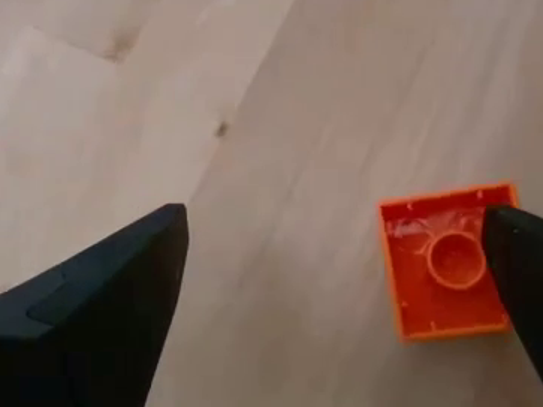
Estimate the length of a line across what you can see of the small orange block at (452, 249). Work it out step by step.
Physical span ≈ 3.2 cm
Endpoints: (445, 193), (464, 334)
Apparent span = √((464 − 445)² + (334 − 193)²) = 142 px
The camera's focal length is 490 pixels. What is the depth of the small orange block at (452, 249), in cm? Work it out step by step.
Depth = focal length × physical span / apparent span = 490 × 3.2 / 142 = 11.0 cm
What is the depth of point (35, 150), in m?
0.164
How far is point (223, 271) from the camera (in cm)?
14.0
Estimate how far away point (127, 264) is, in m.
0.078
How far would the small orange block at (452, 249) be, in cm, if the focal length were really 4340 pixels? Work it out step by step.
Depth = focal length × physical span / apparent span = 4340 × 3.2 / 142 = 97.8 cm
